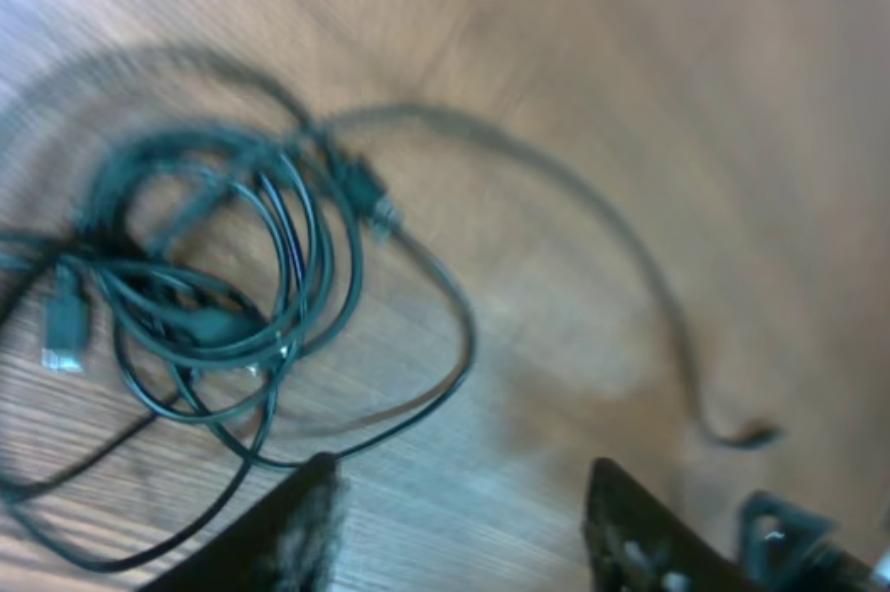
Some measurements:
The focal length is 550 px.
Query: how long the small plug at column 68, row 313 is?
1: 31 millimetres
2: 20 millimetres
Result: 1
